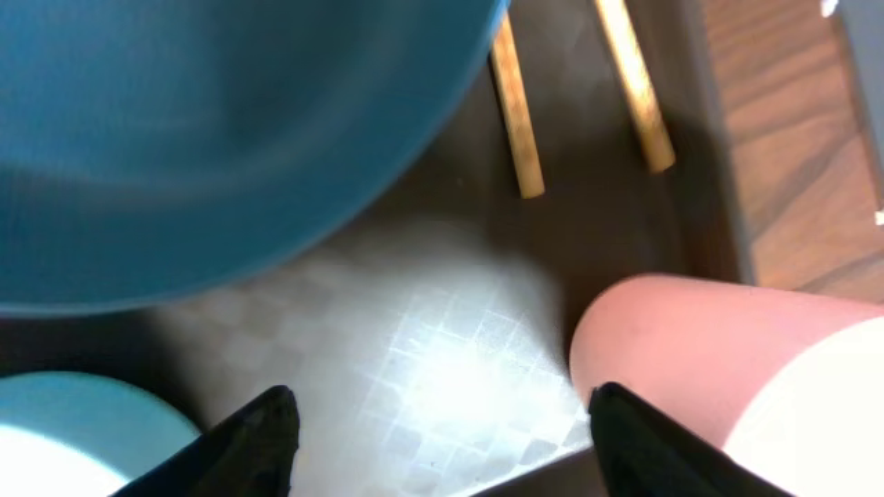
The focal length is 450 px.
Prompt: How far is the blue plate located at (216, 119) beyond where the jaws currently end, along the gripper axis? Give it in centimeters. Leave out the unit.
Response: 6.3

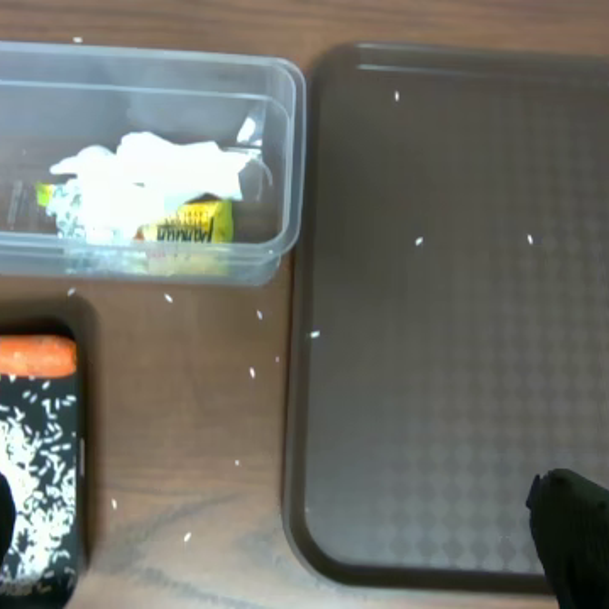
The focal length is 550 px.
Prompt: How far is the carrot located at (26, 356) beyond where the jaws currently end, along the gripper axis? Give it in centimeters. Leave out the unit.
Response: 23.9

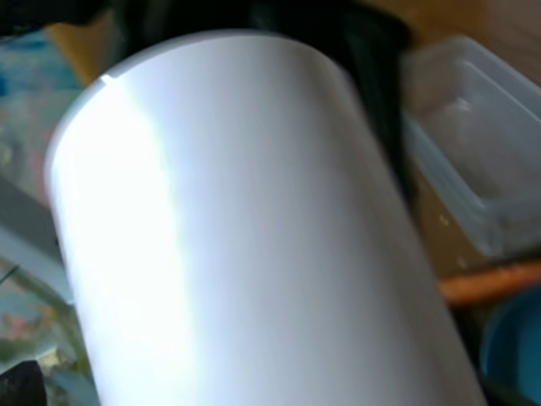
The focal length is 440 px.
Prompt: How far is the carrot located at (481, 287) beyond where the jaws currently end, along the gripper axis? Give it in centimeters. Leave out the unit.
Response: 30.1

